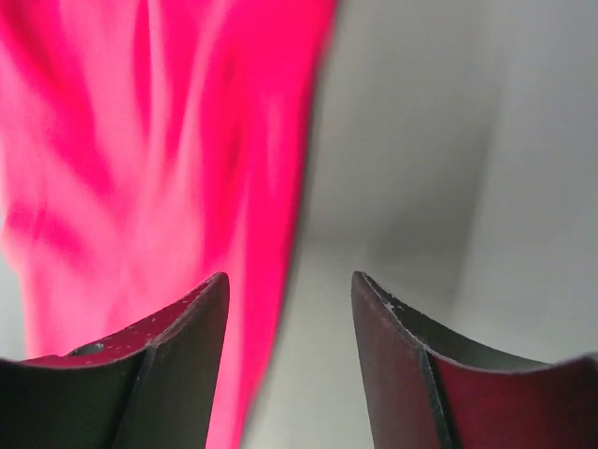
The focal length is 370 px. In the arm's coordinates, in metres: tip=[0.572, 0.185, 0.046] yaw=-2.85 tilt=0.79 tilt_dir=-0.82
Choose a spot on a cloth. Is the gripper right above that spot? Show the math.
Cloth: pixel (159, 159)
Going straight down, the gripper lands at: (305, 266)
Offset right in the picture ≈ -0.080 m
Offset up in the picture ≈ 0.047 m
Picture right, in the arm's axes = (cos(yaw), sin(yaw)) = (cos(-2.85), sin(-2.85)) = (-0.958, -0.287)
Picture up, in the arm's axes = (-sin(yaw), cos(yaw)) = (0.287, -0.958)
Move = offset right × picture right + offset up × picture up = -0.080 × (-0.958, -0.287) + 0.047 × (0.287, -0.958) = (0.090, -0.022) m
Target = tip + move = (0.572, 0.185) + (0.090, -0.022) = (0.662, 0.163) m
Distance to move = √(0.090² + (-0.022)²) = 0.093 m
Lined up (within 0.02 m)? 0.093 ≥ 0.02, so no
